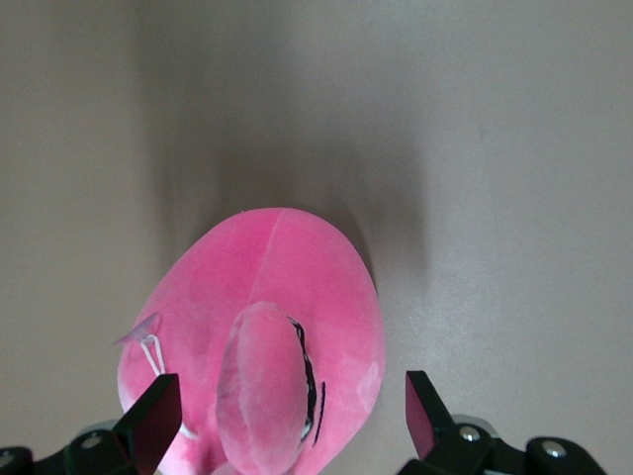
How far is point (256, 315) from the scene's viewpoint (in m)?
0.149

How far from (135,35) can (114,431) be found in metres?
0.339

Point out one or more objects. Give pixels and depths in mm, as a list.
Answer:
- plush (263, 365): 137 mm

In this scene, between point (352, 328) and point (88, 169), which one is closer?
point (352, 328)

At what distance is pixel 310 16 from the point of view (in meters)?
0.302

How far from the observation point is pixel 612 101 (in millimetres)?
261

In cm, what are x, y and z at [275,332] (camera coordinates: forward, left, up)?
(14.7, 1.7, -3.6)

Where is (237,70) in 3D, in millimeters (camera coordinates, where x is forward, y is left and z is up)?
(315, 67, 139)

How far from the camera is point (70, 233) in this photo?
0.352 metres

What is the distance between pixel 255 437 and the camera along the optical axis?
0.423 ft

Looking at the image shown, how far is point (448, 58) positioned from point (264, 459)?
0.927 ft

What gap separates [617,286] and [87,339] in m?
0.436

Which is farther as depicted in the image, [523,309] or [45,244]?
[45,244]

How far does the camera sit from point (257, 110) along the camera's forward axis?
0.313m

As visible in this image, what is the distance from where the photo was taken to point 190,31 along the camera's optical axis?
32.3 centimetres

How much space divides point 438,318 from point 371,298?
3.13 inches

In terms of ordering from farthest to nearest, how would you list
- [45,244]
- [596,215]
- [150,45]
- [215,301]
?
[45,244] → [150,45] → [596,215] → [215,301]

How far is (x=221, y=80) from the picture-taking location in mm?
318
